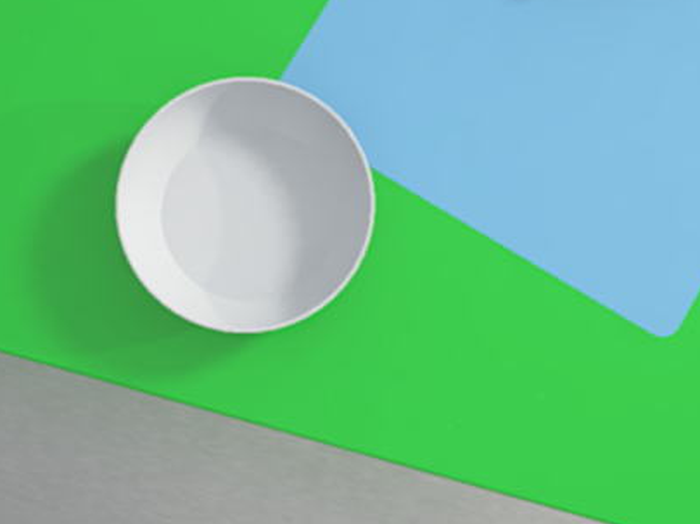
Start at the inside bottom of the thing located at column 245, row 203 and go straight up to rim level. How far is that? 3 cm
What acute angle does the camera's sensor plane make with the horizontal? 7°
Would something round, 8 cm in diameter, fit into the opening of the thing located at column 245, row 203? Yep
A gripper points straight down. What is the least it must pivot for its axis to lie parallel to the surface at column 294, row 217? 90°
